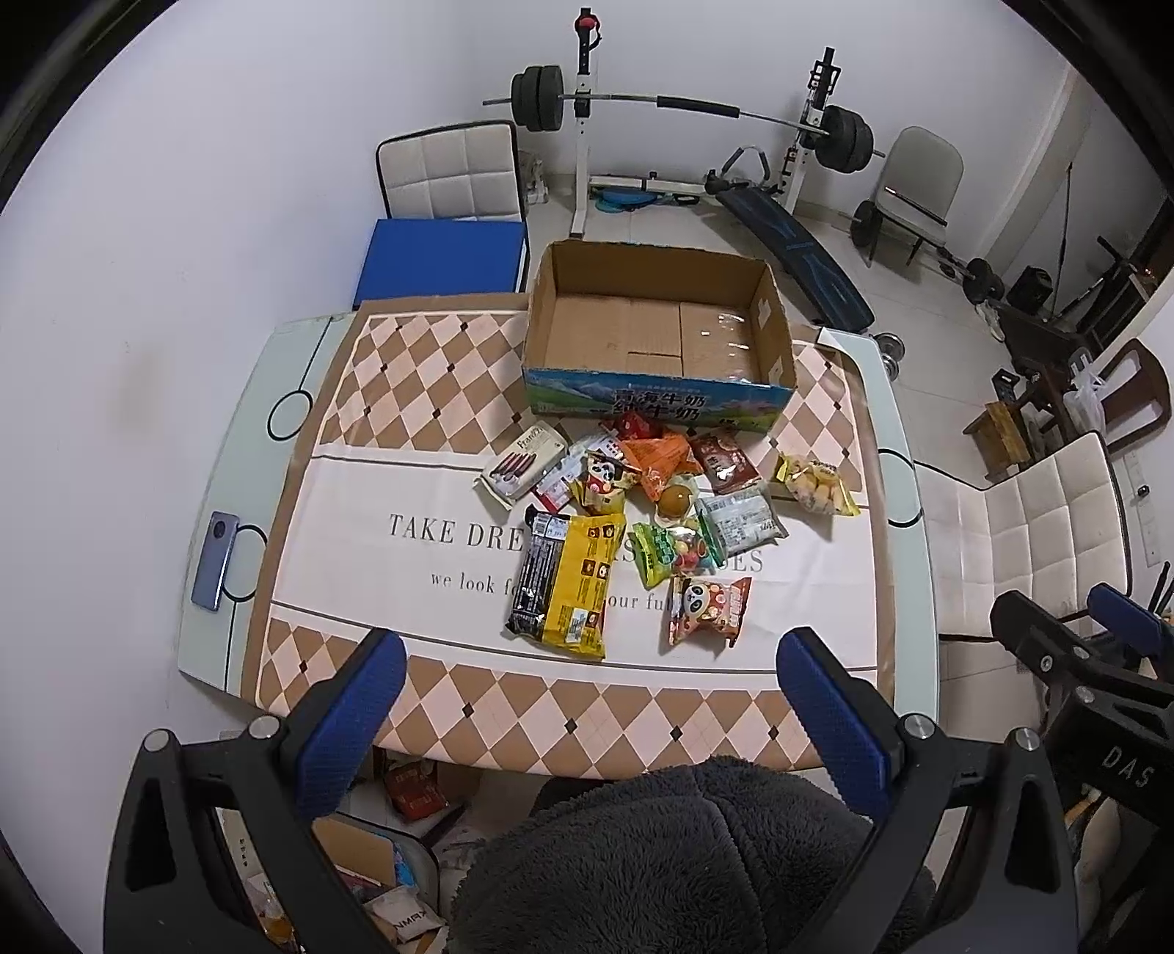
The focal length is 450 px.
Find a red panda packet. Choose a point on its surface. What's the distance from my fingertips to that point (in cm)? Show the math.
Where the fingertips would meet: pixel (589, 616), depth: about 13.1 cm
Red panda packet: pixel (709, 610), depth: about 45.8 cm
Forward = object depth - fingertip depth = 45.8 - 13.1 = 32.7 cm
Right of the fingertips: about 12.7 cm
Down from the fingertips: about 8.4 cm
Distance = sqrt(forward^2 + right^2 + down^2) = sqrt(32.7^2 + 12.7^2 + 8.4^2) = 36.1 cm
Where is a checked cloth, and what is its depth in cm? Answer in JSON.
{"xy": [441, 529], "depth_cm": 54.2}
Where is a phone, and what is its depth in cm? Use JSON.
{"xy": [217, 562], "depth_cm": 51.5}
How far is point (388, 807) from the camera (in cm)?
88.0
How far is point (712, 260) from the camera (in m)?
0.59
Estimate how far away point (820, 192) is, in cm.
179.2
